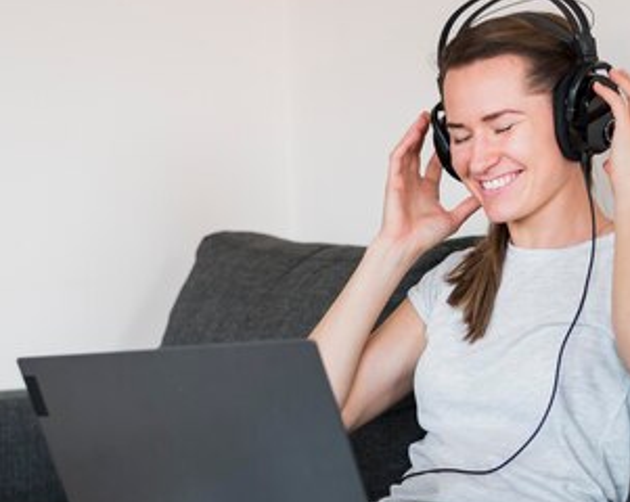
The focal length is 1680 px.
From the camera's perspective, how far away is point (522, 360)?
2.03 meters

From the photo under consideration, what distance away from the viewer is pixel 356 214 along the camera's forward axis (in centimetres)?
322

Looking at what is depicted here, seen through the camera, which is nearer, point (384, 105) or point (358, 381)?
point (358, 381)

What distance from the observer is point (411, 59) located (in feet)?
10.1

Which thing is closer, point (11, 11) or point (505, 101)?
point (505, 101)

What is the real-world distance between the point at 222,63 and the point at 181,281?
44cm

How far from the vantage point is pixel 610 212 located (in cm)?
260

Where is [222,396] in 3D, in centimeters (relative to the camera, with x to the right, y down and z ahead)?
(-9, 14, 160)

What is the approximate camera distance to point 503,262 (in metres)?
2.17

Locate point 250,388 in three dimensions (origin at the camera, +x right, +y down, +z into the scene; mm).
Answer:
(-61, 129, 1581)

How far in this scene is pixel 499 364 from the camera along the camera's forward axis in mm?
2052

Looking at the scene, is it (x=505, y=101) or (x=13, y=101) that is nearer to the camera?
(x=505, y=101)

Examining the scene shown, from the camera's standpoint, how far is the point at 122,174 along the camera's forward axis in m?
3.18

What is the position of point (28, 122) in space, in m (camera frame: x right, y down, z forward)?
(-0.52, -0.24, 3.05)

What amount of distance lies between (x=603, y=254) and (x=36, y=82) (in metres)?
1.34

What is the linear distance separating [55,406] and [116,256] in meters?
1.40

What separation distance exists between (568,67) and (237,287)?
860mm

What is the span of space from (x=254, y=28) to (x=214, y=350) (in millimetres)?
1904

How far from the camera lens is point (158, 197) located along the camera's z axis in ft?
10.6

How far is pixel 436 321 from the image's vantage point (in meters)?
2.18

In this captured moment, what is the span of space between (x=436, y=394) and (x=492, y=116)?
1.15ft
